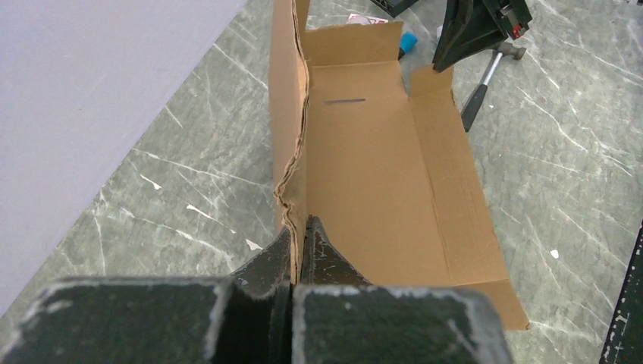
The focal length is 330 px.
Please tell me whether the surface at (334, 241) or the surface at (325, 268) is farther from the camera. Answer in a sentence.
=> I'd go with the surface at (334, 241).
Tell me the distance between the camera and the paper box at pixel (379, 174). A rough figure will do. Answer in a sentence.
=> The camera is 16 in from the paper box at pixel (379, 174).
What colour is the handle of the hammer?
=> Black
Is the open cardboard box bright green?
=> No, the cardboard box is tan brown.
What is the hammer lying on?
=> The hammer is lying on the grey marble-patterned floor, next to the box.
